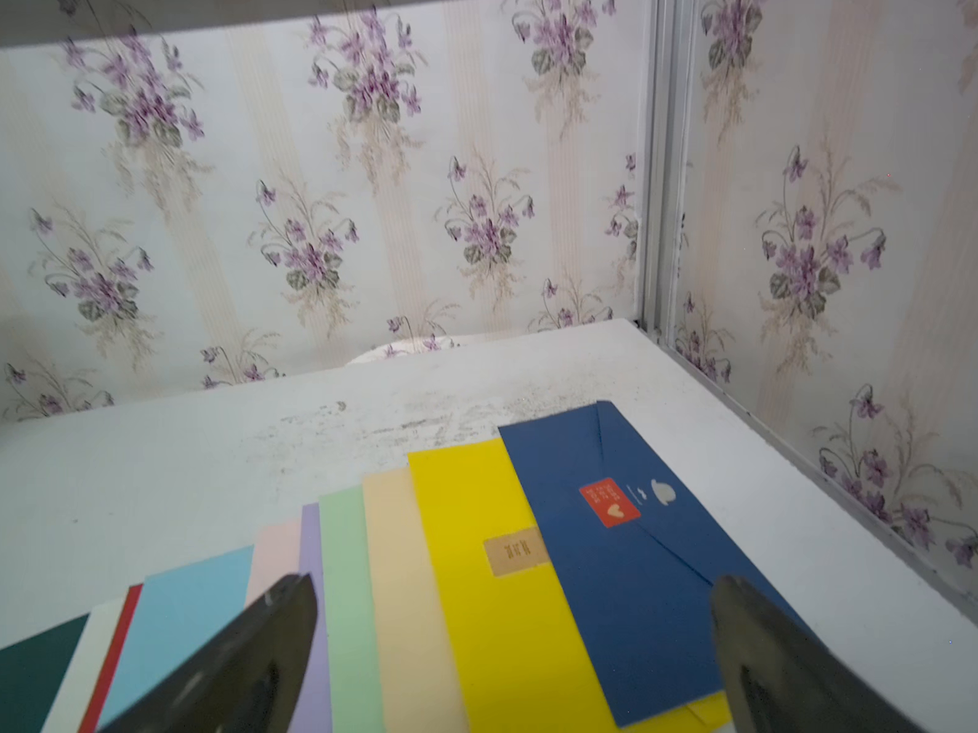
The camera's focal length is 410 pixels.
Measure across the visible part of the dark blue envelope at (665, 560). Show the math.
True size ≈ 22.0 cm
Endpoints: (602, 401), (717, 691)
Size in the image = √((717 − 602)² + (691 − 401)²) = 312 px
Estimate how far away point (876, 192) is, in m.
0.288
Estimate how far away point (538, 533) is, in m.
0.269
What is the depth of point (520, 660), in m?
0.204
